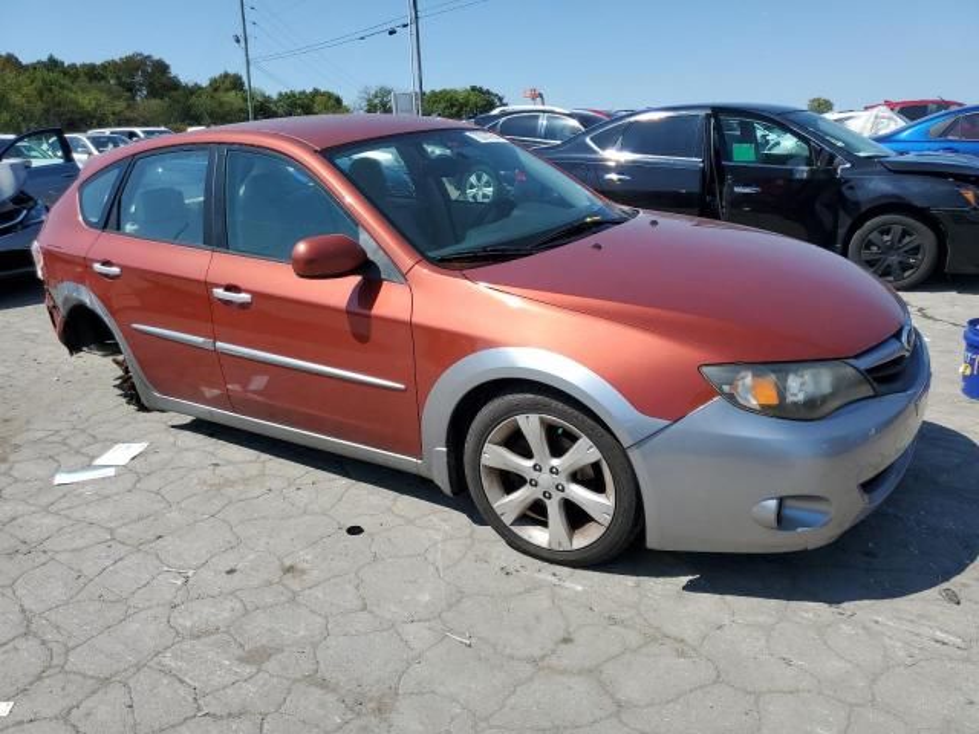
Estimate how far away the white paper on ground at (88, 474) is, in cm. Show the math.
Edges: (52, 480), (116, 469)
Real span ≈ 31.7 cm
Span in pixels = √((116 - 52)² + (480 - 469)²) = 65 px
Focal length ≈ 810 px
Depth = focal length × real span / span in pixels = 810 × 31.7 / 65 = 395.0 cm
